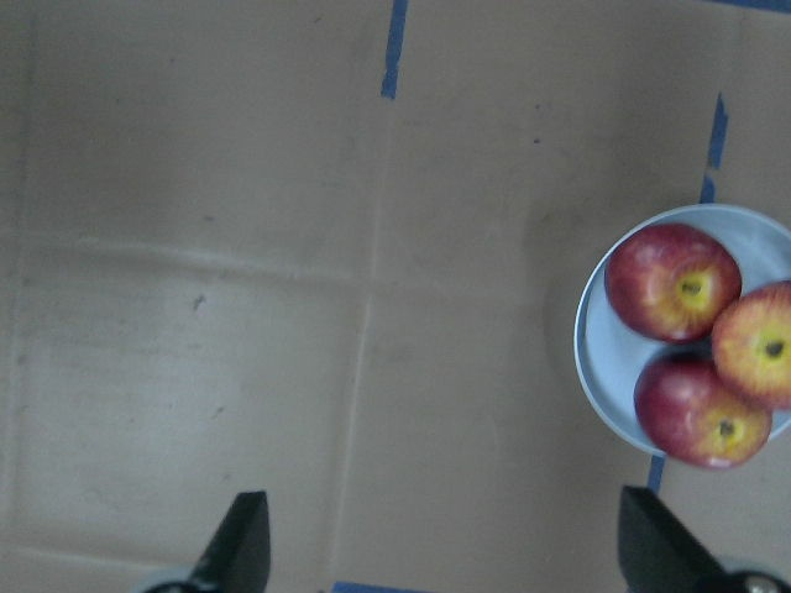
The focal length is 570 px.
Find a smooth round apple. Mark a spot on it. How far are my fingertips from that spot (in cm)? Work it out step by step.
Where the fingertips would meet: pixel (440, 504), depth ≈ 16.0 cm
Smooth round apple: pixel (671, 277), depth ≈ 34.4 cm
Ahead = object depth - fingertip depth = 34.4 - 16.0 = 18.4 cm
Right of the fingertips ≈ 15.2 cm
Down from the fingertips ≈ -7.0 cm
Distance = sqrt(ahead^2 + right^2 + down^2) = sqrt(18.4^2 + 15.2^2 + (-7.0)^2) = 24.9 cm
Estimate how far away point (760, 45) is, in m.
0.40
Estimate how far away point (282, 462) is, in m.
0.43
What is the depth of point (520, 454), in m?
0.43
